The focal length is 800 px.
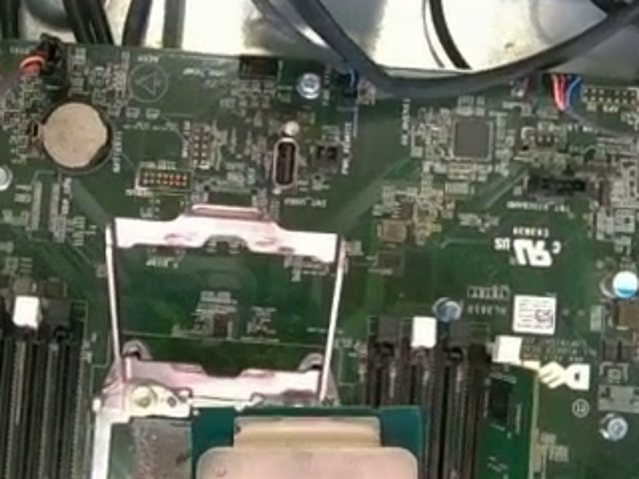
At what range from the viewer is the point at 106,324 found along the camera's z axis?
0.240 m

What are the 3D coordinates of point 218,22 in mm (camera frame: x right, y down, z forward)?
(-34, -72, 262)

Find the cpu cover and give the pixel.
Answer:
(224,228)

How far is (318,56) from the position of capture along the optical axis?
261mm

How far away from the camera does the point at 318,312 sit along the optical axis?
0.245 metres

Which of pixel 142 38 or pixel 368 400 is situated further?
pixel 142 38

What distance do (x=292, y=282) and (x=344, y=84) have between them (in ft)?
0.202

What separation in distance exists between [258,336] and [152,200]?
0.053m

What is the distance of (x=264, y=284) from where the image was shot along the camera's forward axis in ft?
0.802

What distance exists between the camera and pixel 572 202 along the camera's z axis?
0.253 m

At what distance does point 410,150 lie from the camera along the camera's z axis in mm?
250

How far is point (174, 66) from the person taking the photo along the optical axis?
247 millimetres

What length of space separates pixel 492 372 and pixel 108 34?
16.1 cm

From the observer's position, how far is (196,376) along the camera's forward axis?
9.06 inches

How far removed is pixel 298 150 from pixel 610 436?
128mm

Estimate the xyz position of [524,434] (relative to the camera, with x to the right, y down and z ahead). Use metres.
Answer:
(0.054, 0.052, 0.216)

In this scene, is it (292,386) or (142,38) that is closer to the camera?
(292,386)

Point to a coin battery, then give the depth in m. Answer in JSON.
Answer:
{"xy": [72, 130], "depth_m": 0.237}
